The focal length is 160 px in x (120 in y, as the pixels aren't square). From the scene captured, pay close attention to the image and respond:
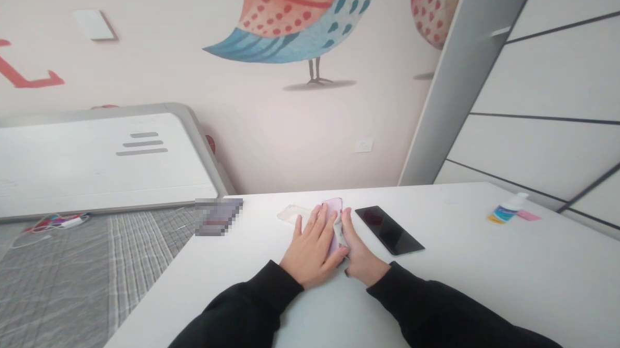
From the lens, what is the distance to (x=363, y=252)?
0.870ft

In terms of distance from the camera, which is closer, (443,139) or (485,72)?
(485,72)

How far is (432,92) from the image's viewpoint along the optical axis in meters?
0.718

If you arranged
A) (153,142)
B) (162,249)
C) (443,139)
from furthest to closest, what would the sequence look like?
(443,139) > (153,142) > (162,249)

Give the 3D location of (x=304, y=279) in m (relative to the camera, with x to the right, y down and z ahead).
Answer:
(-0.010, 0.211, 0.246)

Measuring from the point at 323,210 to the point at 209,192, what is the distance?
2.199 ft

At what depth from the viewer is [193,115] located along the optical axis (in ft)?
1.942

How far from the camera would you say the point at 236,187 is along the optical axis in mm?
997

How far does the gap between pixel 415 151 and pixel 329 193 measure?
2.002ft

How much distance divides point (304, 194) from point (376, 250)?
0.285 metres

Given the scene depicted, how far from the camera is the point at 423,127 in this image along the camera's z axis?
80.4 cm

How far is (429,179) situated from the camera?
34.05 inches

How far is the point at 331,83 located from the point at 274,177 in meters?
0.674

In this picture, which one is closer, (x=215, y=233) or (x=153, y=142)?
(x=215, y=233)

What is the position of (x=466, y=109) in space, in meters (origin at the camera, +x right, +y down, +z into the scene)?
(0.566, -0.312, 0.644)

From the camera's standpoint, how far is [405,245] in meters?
0.356

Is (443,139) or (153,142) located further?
(443,139)

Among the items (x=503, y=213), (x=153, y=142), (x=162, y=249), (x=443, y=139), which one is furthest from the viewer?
(x=443, y=139)

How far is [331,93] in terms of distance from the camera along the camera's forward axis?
2.406 ft

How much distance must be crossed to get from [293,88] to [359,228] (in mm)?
736

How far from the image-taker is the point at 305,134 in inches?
32.67

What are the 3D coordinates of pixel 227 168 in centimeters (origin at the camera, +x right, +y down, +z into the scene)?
(-46.7, -4.2, 89.6)

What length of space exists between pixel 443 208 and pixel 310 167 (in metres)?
0.621
